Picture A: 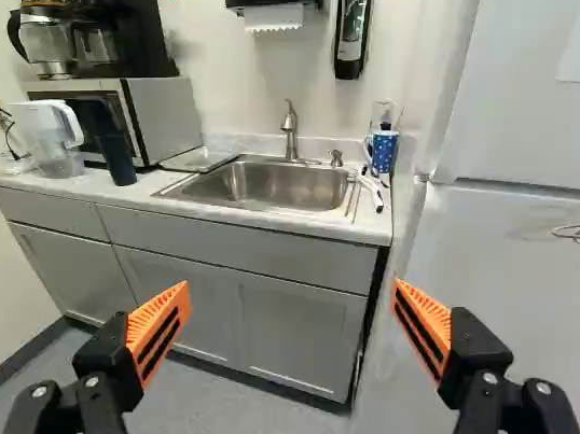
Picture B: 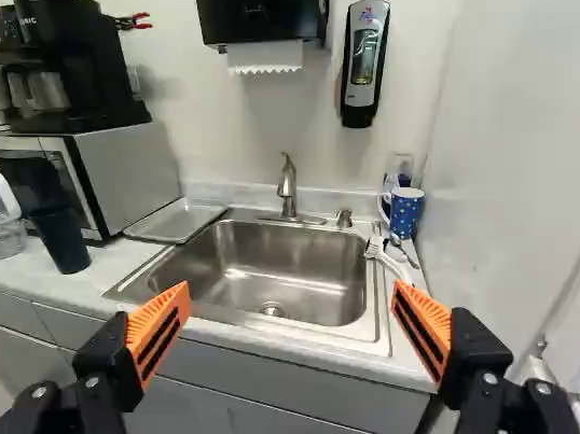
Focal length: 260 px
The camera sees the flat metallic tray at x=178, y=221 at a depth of 865 millimeters.
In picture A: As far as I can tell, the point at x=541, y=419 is 84 millimeters from the camera.
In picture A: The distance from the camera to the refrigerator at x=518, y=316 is 411 millimeters.
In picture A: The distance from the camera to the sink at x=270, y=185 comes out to 1068 millimeters.
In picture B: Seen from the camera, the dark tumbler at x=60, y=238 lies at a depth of 571 millimeters.
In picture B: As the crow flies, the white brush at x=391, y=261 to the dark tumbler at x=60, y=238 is 767 millimeters.
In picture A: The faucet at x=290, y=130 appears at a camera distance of 945 millimeters.
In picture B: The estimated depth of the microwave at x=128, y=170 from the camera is 781 millimeters.
